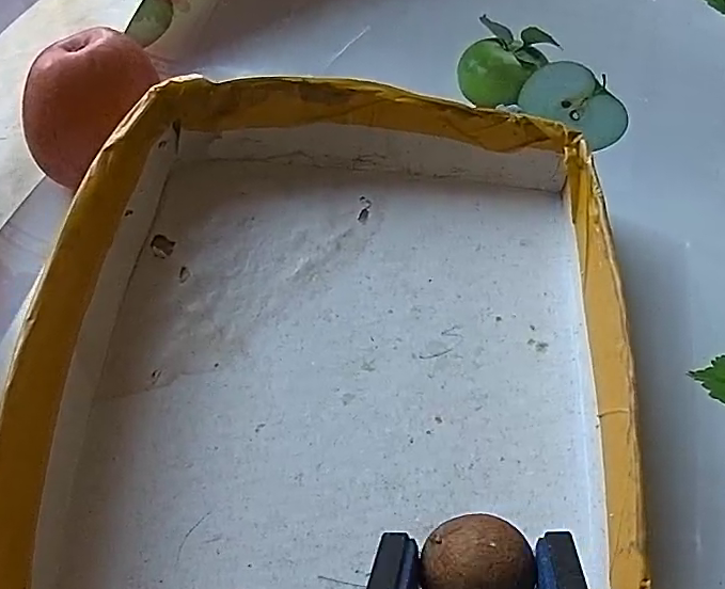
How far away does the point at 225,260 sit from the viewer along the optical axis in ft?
0.85

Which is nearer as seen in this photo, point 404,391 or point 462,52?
point 404,391

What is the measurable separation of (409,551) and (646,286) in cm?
19.9

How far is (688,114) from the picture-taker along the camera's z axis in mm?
314

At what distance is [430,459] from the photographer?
8.50 inches

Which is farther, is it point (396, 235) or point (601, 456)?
point (396, 235)

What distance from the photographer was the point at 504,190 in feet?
0.93

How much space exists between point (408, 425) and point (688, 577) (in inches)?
4.46

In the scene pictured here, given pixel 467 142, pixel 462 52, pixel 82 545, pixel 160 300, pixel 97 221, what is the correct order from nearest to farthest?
pixel 82 545, pixel 97 221, pixel 160 300, pixel 467 142, pixel 462 52

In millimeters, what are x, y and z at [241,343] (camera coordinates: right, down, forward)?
(-45, 17, 241)

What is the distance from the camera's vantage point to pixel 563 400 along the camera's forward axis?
0.744 feet

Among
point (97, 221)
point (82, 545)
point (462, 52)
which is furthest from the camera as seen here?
point (462, 52)

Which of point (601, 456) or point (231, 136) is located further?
point (231, 136)

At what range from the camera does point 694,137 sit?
309 millimetres

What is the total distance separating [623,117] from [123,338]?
258 mm

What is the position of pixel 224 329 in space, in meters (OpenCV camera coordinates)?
(-0.052, 0.012, 0.244)

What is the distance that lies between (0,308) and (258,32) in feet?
0.64

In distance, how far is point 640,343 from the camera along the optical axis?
247 millimetres

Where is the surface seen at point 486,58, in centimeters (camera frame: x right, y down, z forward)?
(6.1, -12.6, 32.9)

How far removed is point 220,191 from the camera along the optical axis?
279 mm

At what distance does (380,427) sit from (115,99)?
17.8 centimetres

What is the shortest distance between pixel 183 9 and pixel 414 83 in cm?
13.9

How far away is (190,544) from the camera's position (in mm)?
198
